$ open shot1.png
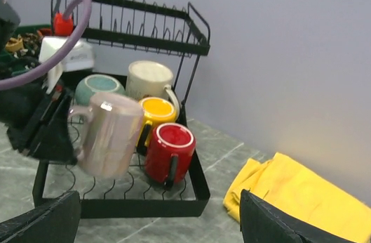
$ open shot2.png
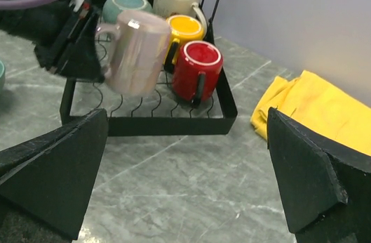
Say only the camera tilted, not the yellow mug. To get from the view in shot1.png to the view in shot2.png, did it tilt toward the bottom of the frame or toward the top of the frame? toward the bottom of the frame
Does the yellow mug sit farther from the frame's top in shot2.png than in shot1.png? no
